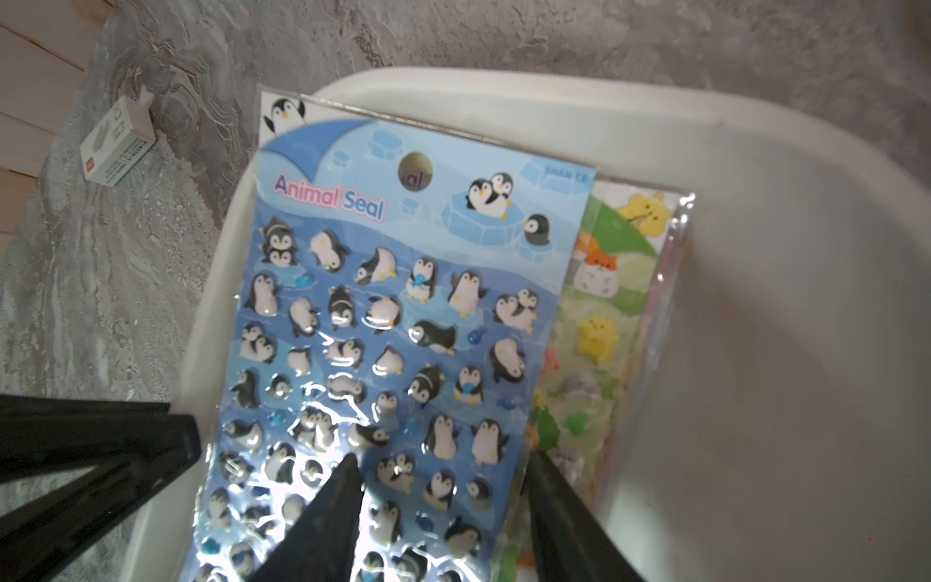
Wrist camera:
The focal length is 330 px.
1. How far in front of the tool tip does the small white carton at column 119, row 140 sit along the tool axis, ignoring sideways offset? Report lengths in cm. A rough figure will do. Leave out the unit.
18
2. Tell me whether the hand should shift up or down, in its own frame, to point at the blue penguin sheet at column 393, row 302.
up
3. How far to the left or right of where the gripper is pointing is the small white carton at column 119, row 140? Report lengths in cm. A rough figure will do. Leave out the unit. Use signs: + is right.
-23
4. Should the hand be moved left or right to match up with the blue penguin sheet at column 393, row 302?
left
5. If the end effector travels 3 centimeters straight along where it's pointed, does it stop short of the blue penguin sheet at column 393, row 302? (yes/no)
No.
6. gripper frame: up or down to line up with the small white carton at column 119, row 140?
up
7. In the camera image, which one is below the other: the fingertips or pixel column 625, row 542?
Pixel column 625, row 542.
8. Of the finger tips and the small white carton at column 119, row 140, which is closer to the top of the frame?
The small white carton at column 119, row 140.
